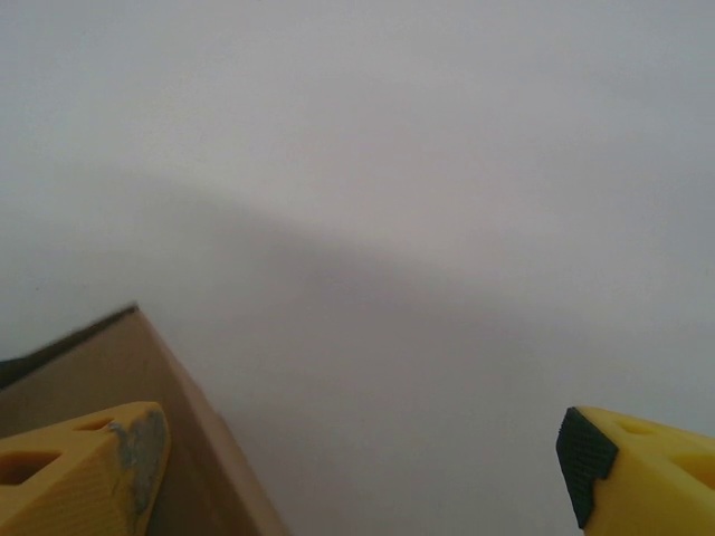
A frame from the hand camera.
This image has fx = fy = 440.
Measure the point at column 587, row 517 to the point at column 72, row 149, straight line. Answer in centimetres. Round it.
33 cm
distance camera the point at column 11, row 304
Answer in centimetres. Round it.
23 cm
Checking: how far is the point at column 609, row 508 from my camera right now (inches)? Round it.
3 in
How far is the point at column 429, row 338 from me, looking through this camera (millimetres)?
203 mm
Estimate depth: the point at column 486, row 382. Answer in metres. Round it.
0.19 m
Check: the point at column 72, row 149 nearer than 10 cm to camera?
no
